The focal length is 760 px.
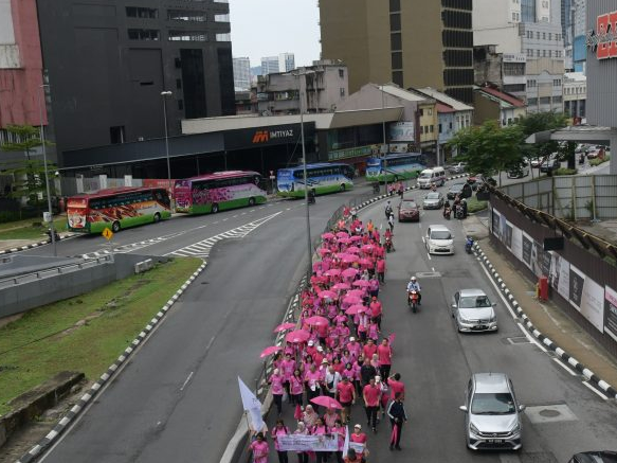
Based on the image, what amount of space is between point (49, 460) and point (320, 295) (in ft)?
40.2

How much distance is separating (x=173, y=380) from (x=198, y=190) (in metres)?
42.5

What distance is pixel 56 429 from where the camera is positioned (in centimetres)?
2161

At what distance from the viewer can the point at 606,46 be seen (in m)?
40.5

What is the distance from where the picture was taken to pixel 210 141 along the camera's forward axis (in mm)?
80079

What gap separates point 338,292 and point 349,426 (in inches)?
327

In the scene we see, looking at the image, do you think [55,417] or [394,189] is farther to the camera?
[394,189]

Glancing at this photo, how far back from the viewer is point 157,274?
42.9 m

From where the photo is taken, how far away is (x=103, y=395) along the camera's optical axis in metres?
24.6

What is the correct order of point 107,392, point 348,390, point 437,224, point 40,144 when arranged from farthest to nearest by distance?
1. point 40,144
2. point 437,224
3. point 107,392
4. point 348,390

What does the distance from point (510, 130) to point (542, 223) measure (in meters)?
32.0

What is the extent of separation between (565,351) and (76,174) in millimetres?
62561

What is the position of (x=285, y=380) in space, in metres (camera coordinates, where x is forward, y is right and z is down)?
(20.85, -0.65, 4.15)

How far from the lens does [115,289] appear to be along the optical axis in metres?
39.9

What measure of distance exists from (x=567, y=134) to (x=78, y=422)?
4262 cm

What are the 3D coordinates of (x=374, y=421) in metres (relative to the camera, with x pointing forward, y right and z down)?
(19.91, 1.74, 5.04)

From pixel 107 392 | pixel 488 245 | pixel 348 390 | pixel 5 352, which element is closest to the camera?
pixel 348 390

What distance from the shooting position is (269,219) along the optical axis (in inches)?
2445

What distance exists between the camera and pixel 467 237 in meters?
48.6

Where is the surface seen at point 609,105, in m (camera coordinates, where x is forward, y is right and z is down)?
(41.34, 16.21, -6.76)

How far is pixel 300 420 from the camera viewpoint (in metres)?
18.4

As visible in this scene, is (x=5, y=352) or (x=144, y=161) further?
(x=144, y=161)

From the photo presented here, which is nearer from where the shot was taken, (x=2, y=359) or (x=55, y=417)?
(x=55, y=417)
